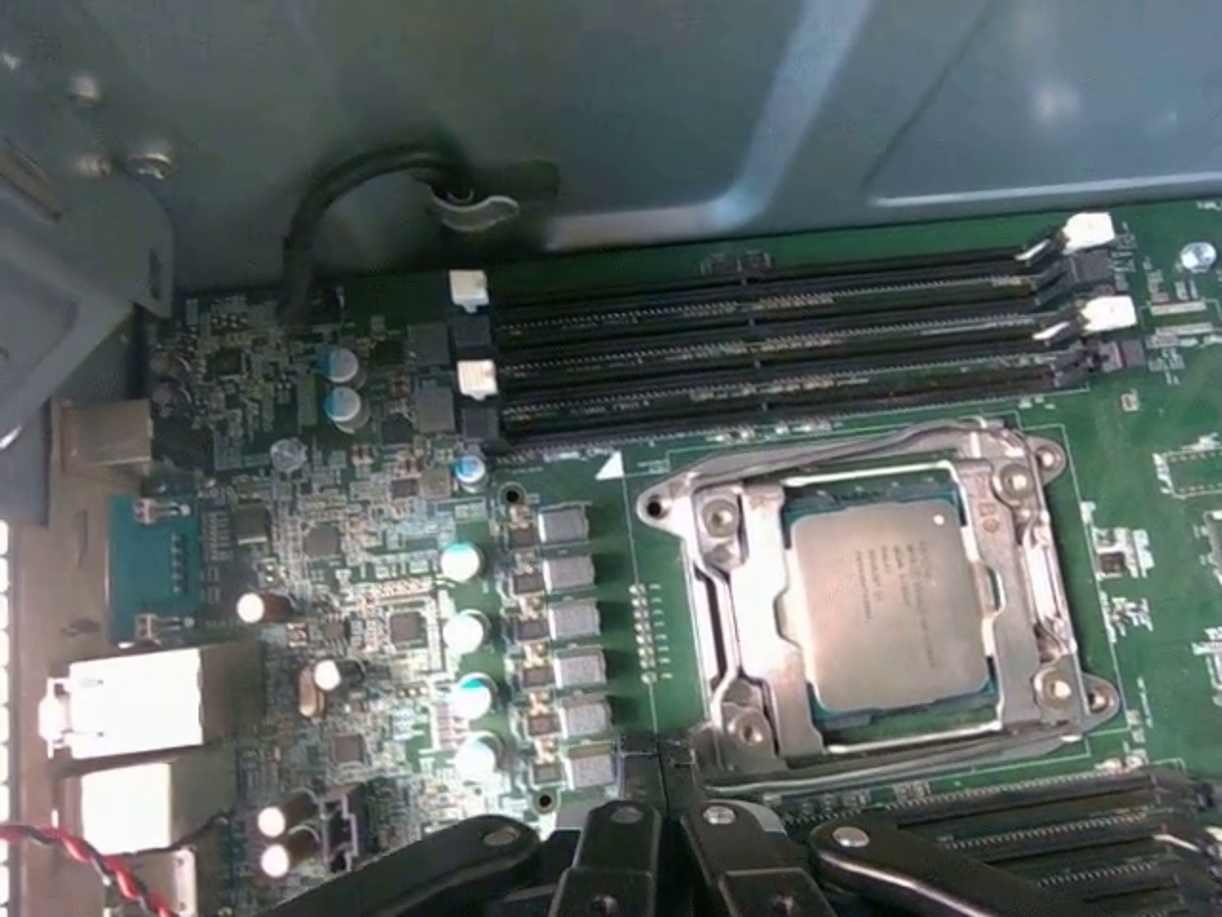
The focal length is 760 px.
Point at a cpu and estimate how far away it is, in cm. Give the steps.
Pixel: (890, 606)
Edge pixels: (860, 505), (896, 709)
Size in the image = √((896 - 860)² + (709 - 505)²) = 207 px
Real size ≈ 4.4 cm
Distance = focal length · real size / size in the image = 760 · 4.4 / 207 = 16.2 cm
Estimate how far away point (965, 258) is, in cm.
18.4
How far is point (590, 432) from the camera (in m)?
0.173
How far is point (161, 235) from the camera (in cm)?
13.8
